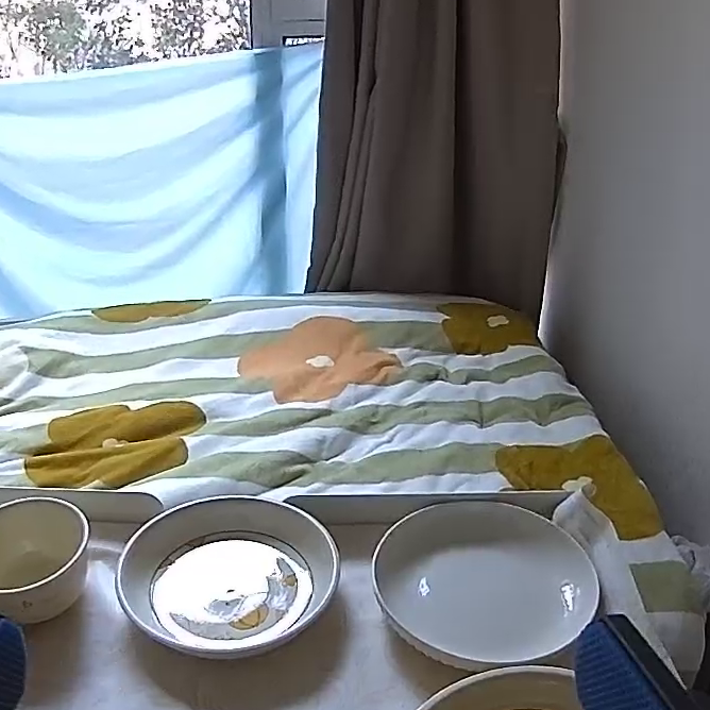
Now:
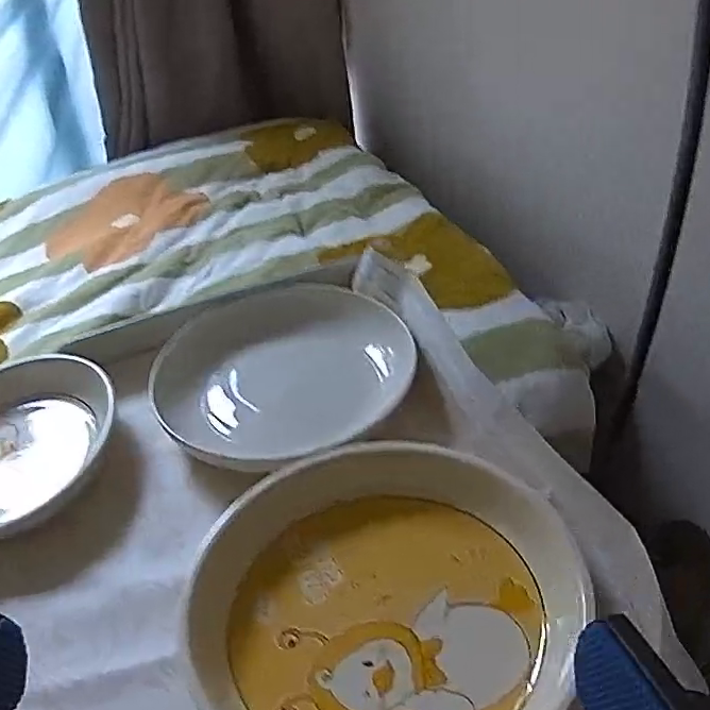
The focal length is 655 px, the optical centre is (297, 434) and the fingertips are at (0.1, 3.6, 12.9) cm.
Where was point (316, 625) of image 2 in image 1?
out of view
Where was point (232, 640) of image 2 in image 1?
out of view
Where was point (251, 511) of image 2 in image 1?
[449, 702]
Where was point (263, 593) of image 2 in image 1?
out of view
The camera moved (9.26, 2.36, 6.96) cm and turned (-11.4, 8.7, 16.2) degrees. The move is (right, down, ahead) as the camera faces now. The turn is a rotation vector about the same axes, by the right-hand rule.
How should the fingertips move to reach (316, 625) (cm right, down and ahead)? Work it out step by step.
Match in image 1: out of view, so can't triangulate
Estimated depth ≈ 31.7 cm
Right of the camera ≈ 1.0 cm
Down from the camera ≈ 9.5 cm
From the fingertips = (right, down, depth) - fingertips = (1.0, 9.5, 31.7) - (0.1, 3.6, 12.9) = (0.9, 5.9, 18.8) cm
Between the fingers? no
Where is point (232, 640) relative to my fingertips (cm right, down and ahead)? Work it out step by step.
Match in image 1: out of view, so can't triangulate
Estimated depth ≈ 31.5 cm
Right of the camera ≈ -3.2 cm
Down from the camera ≈ 10.3 cm
From the fingertips = (right, down, depth) - fingertips = (-3.2, 10.3, 31.5) - (0.1, 3.6, 12.9) = (-3.3, 6.7, 18.6) cm
Between the fingers? no
